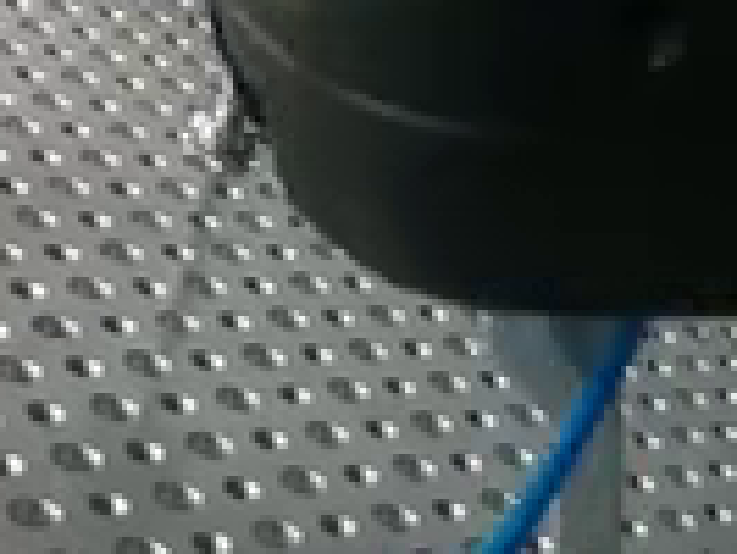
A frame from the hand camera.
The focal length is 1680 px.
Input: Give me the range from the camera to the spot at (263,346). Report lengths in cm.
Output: The camera is 38.5cm from the spot at (263,346).
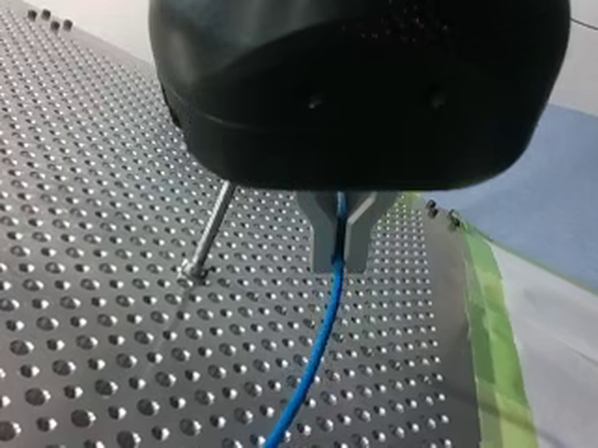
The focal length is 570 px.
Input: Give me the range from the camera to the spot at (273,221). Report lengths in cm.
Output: The camera is 46.9cm from the spot at (273,221).
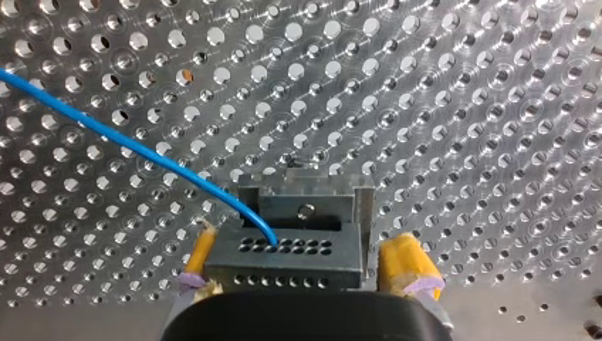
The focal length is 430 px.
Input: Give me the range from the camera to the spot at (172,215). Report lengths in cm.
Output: The camera is 27.0cm from the spot at (172,215).
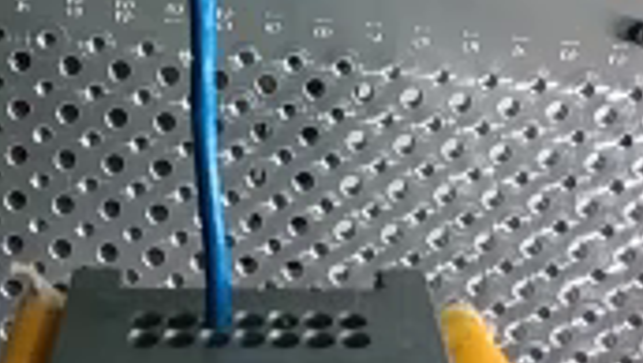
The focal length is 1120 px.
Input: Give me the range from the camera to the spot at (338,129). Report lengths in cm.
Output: The camera is 46.5cm from the spot at (338,129).
